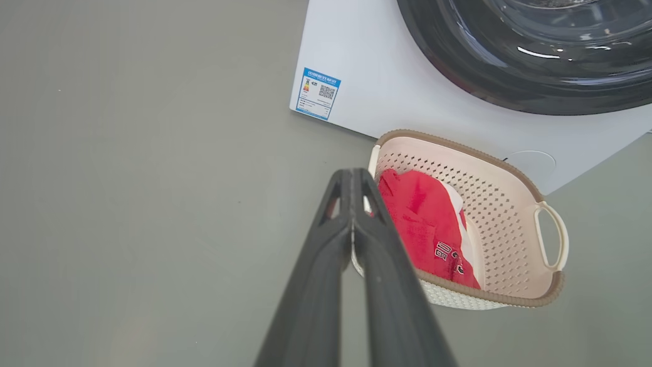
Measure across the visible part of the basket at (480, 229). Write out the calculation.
Physical span ≈ 30.3 cm
Edges: (439, 138), (515, 305)
Span in the image = √((515 - 439)² + (305 - 138)²) = 183 px
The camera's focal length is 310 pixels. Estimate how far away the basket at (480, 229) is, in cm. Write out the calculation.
Depth = focal length × physical span / span in the image = 310 × 30.3 / 183 = 51.3 cm
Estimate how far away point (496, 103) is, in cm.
54.1
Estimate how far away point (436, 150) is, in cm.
61.2
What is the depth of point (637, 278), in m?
0.790
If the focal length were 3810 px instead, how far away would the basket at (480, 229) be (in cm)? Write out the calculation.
Depth = focal length × physical span / span in the image = 3810 × 30.3 / 183 = 630.8 cm
